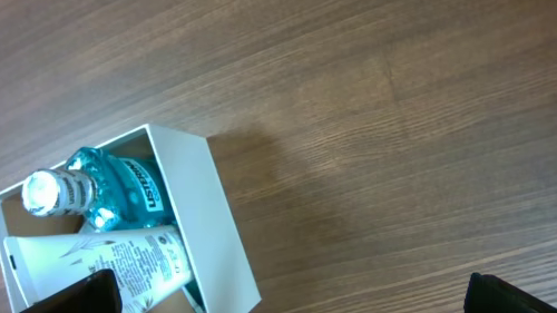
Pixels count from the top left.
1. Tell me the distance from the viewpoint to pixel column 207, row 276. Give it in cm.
29.9 cm
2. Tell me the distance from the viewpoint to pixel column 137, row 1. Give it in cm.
44.8 cm
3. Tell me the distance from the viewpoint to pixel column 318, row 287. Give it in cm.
36.0 cm
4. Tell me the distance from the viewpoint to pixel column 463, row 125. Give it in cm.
33.3 cm
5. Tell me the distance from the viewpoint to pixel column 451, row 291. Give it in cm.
32.6 cm
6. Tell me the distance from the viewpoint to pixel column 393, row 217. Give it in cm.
34.5 cm
